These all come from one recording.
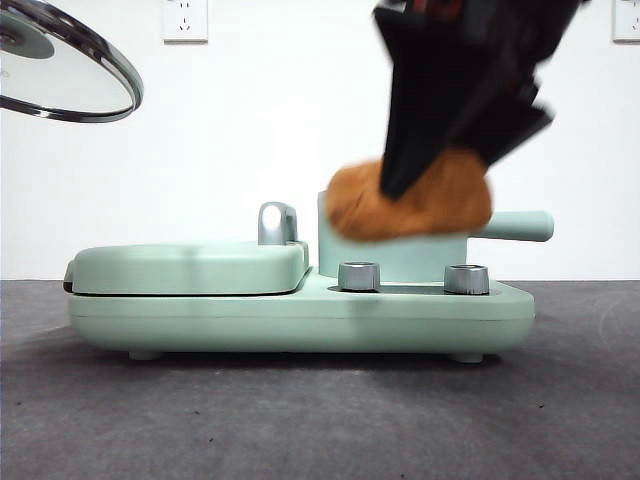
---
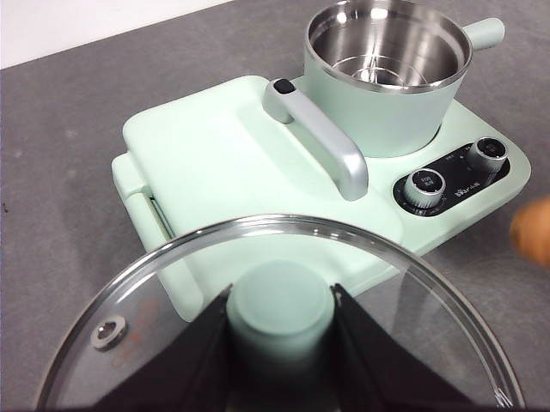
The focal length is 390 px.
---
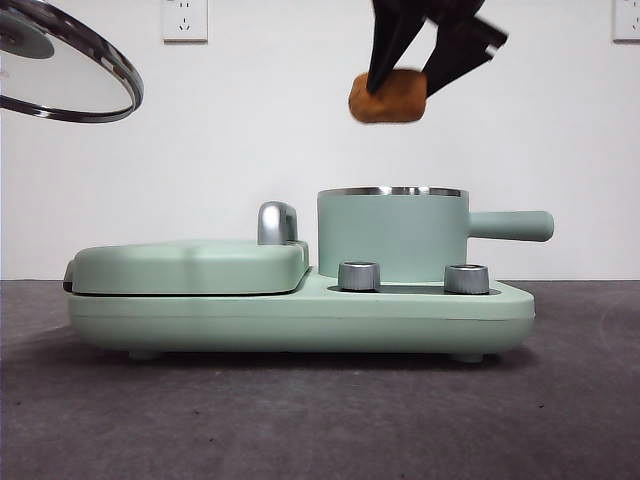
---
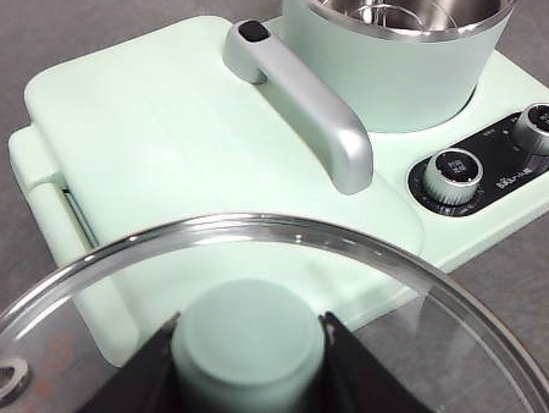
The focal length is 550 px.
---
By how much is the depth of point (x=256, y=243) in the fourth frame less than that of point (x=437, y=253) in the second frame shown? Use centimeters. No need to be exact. 21 centimeters.
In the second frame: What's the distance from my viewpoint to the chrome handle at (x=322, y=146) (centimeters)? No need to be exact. 32 centimeters.
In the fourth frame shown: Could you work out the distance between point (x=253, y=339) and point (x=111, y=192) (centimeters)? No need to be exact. 24 centimeters.
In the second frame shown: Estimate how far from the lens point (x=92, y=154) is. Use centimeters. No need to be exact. 48 centimeters.
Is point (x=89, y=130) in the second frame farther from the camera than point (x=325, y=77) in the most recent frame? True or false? True.
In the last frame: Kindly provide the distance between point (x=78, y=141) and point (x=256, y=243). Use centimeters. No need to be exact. 21 centimeters.
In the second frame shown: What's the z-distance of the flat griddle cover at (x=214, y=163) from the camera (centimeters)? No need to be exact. 35 centimeters.
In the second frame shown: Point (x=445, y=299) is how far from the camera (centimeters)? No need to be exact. 16 centimeters.
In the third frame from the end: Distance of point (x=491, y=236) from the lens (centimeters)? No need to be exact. 41 centimeters.
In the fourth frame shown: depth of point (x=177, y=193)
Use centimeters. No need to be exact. 33 centimeters.
